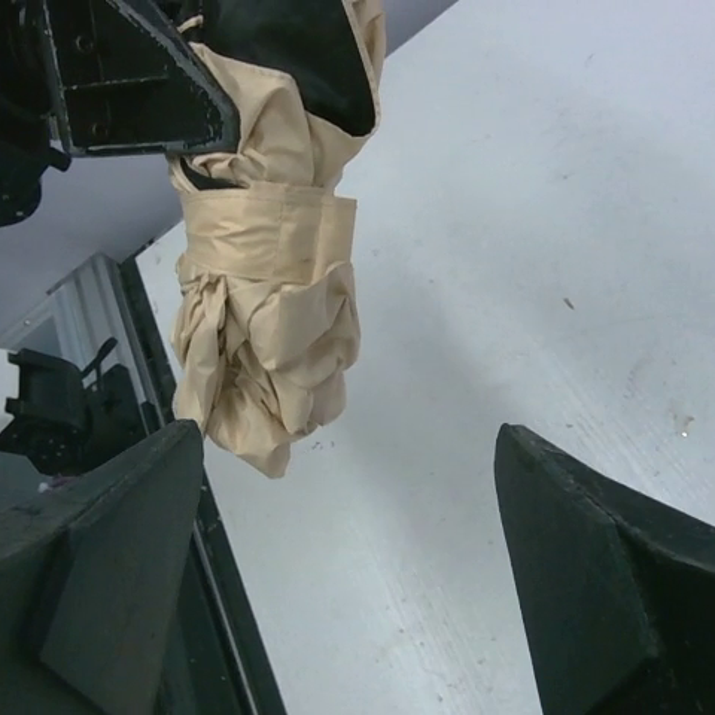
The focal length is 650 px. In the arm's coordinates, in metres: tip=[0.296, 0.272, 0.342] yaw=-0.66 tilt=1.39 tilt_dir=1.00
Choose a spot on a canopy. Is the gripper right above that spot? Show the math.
Canopy: pixel (271, 298)
Going straight down, the gripper lands at: (579, 606)
Offset right in the picture ≈ -0.039 m
Offset up in the picture ≈ 0.062 m
Picture right, in the arm's axes = (cos(yaw), sin(yaw)) = (cos(-0.66), sin(-0.66)) = (0.790, -0.613)
Picture up, in the arm's axes = (-sin(yaw), cos(yaw)) = (0.613, 0.790)
Move = offset right × picture right + offset up × picture up = -0.039 × (0.790, -0.613) + 0.062 × (0.613, 0.790) = (0.007, 0.073) m
Target = tip + move = (0.296, 0.272) + (0.007, 0.073) = (0.303, 0.345) m
Distance to move = √(0.007² + 0.073²) = 0.073 m
Lined up (within 0.02 m)? 0.073 ≥ 0.02, so no
